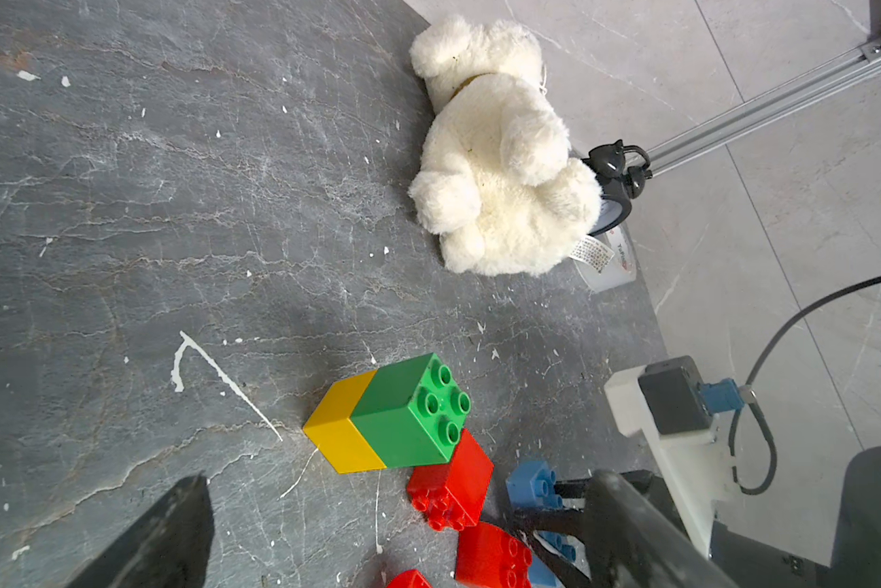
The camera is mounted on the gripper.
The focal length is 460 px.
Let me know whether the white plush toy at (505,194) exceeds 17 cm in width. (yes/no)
No
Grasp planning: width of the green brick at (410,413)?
Approx. 4.8 cm
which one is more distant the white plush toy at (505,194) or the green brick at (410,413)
The white plush toy
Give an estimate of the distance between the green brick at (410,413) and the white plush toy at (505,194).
Approx. 21.2 cm
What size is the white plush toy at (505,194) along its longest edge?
Approx. 22.6 cm
